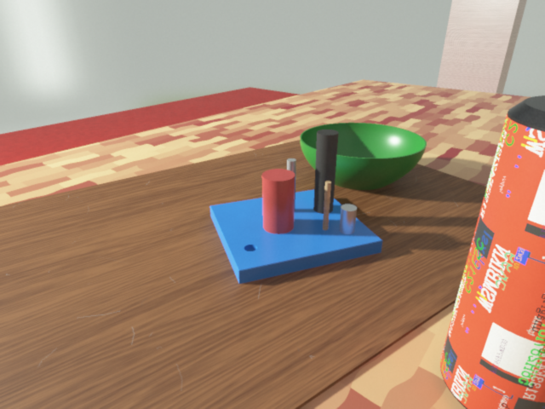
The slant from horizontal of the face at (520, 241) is 90 degrees.
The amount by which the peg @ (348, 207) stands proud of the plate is 0.8 in.
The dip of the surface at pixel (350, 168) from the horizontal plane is 71 degrees.
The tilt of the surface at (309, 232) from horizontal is 0 degrees.
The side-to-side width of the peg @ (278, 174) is 1.0 in.
